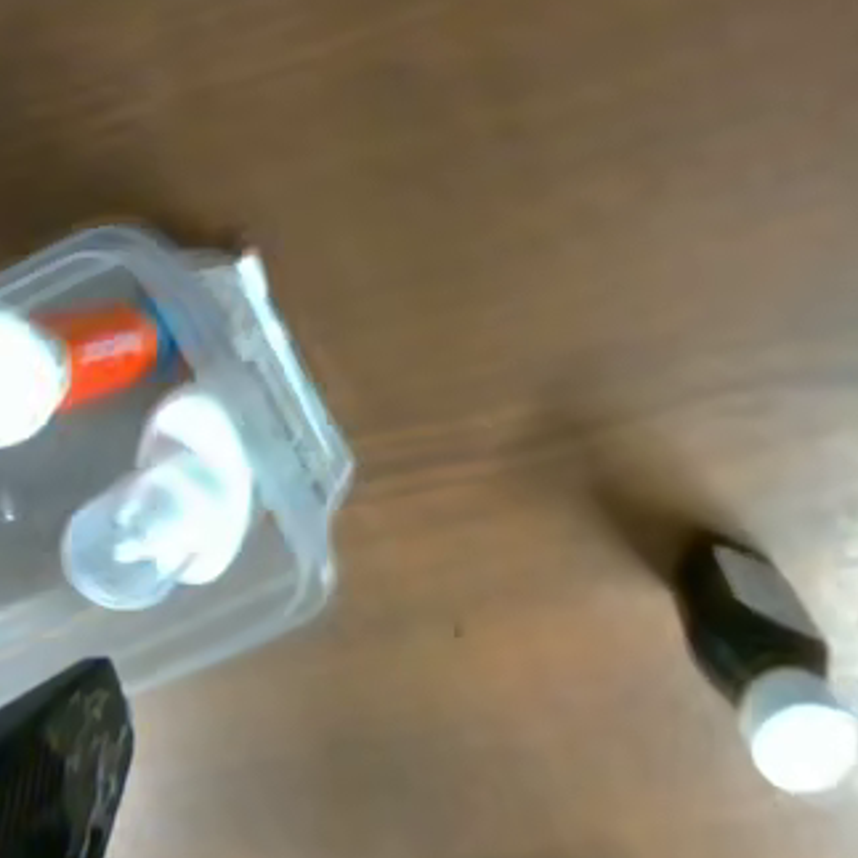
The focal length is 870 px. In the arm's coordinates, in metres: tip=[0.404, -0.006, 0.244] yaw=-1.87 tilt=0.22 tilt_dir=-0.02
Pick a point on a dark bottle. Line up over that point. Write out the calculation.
Dark bottle: pixel (763, 660)
Spot straight below the gripper: (532, 341)
Gap right in the picture ≈ 0.077 m
Gap up in the picture ≈ -0.090 m
Picture right, in the arm's axes = (cos(yaw), sin(yaw)) = (cos(-1.87), sin(-1.87)) = (-0.295, -0.956)
Picture up, in the arm's axes = (-sin(yaw), cos(yaw)) = (0.956, -0.295)
Move = gap right × picture right + gap up × picture up = 0.077 × (-0.295, -0.956) + (-0.090) × (0.956, -0.295) = (-0.109, -0.047) m
Target = tip + move = (0.404, -0.006) + (-0.109, -0.047) = (0.295, -0.053) m
Length of the move = √((-0.109)² + (-0.047)²) = 0.119 m
Lined up to begin with (within 0.02 m)? 0.119 ≥ 0.02, so no
